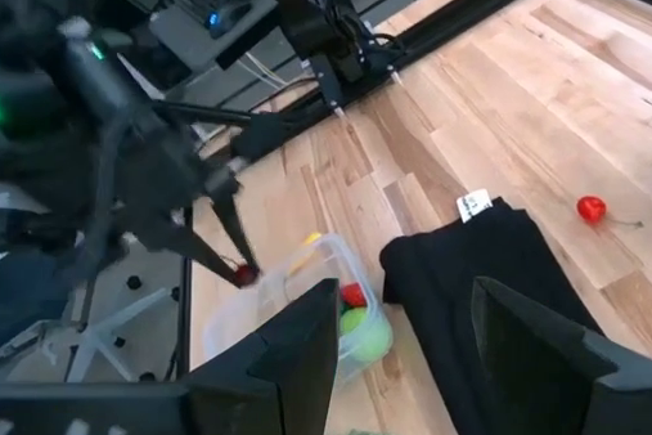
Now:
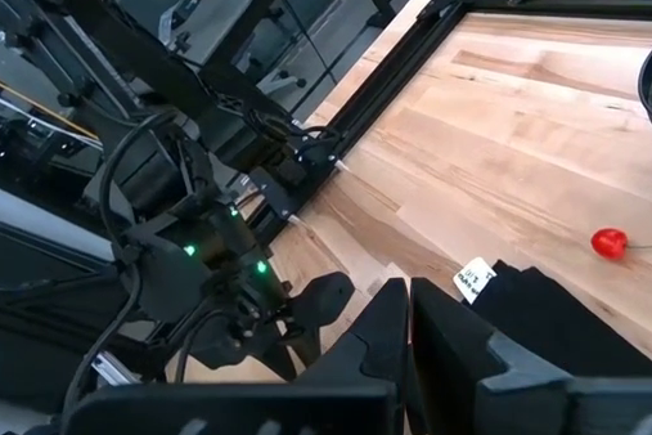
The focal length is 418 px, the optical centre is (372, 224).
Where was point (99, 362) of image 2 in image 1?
hidden
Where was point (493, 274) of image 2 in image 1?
[490, 205]
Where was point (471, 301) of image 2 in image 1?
[464, 221]
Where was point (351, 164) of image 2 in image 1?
[405, 79]
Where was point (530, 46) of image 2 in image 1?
[605, 23]
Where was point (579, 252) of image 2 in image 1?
[564, 210]
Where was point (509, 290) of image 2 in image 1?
[498, 221]
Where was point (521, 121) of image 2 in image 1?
[566, 89]
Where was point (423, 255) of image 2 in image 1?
[440, 175]
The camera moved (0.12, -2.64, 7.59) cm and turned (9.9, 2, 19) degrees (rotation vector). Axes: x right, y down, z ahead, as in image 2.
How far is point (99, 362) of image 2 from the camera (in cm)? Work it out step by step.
Same point in image 1: hidden, so can't triangulate
Depth by eye ≈ 57.2 cm
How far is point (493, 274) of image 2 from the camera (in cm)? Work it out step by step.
Same point in image 1: (490, 205)
Lens distortion: small
With the camera's turn undone = (490, 205) rotated by (-9.9, -2, -19) degrees = (474, 241)
Parallax in y = 241 - 274 = -33 px
Pixels from centre = 241 - 224 = 17 px
Depth = (focal length · move down - pixels from centre · move ahead) / parallax = (418 · (-2.64) - 17 · 7.59) / (-33) = (-1103.52 - 129.03) / (-33) = -1232.55 / (-33) = 37.4 cm
